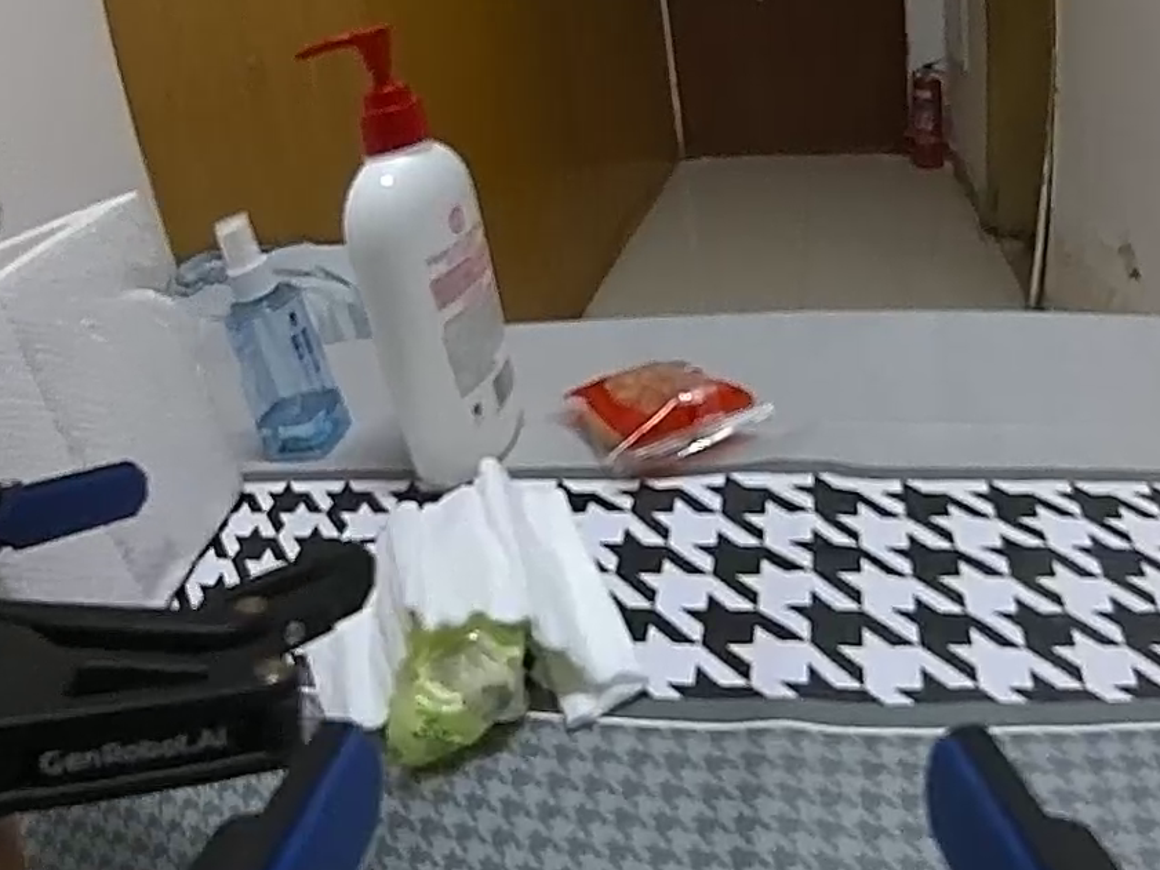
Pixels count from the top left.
can you tell me if the green packet is down or up from the white cloth at 500,549 in the picture?
1: up
2: down
2
Would a person carrying the white cloth at 500,549 over to the black-and-white houndstooth cloth at 837,588 have to move it toward the right or the left side of the photo?
1: left
2: right
2
Which way along the image's horizontal axis does the green packet need to go to meet the black-and-white houndstooth cloth at 837,588? Select left or right.
1: left
2: right
2
Is the green packet less wide than 2 inches?
1: Yes
2: No
1
